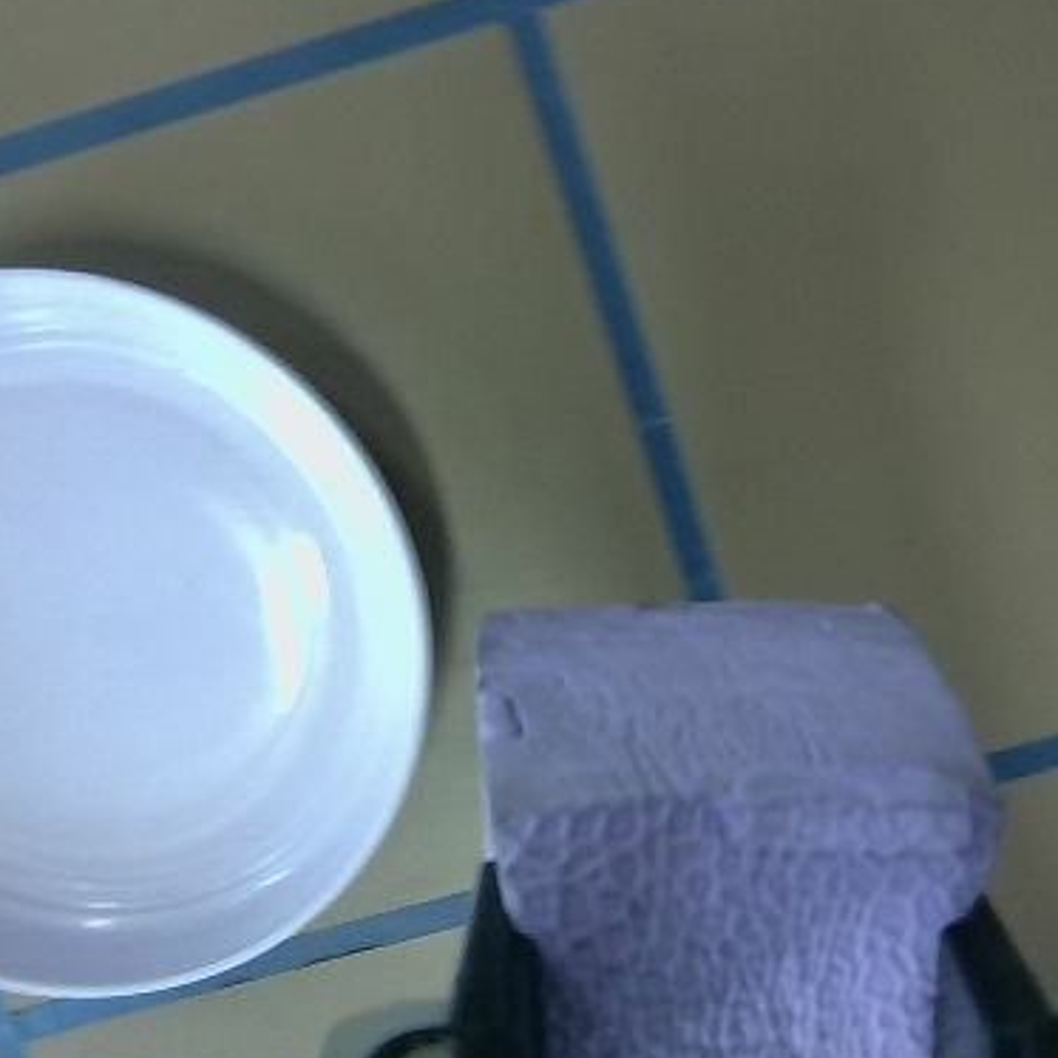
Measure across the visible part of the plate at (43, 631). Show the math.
True size ≈ 19.9 cm
Edge pixels: (68, 273), (68, 997)
Apparent size = 997 - 273 = 724 px
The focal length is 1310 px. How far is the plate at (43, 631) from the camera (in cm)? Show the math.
Depth = focal length × true size / apparent size = 1310 × 19.9 / 724 = 36.0 cm
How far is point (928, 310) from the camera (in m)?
0.353
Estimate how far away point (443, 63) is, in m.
0.343
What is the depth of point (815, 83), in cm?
34.4
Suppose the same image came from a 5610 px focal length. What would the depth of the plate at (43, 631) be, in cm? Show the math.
Depth = focal length × true size / apparent size = 5610 × 19.9 / 724 = 154.2 cm
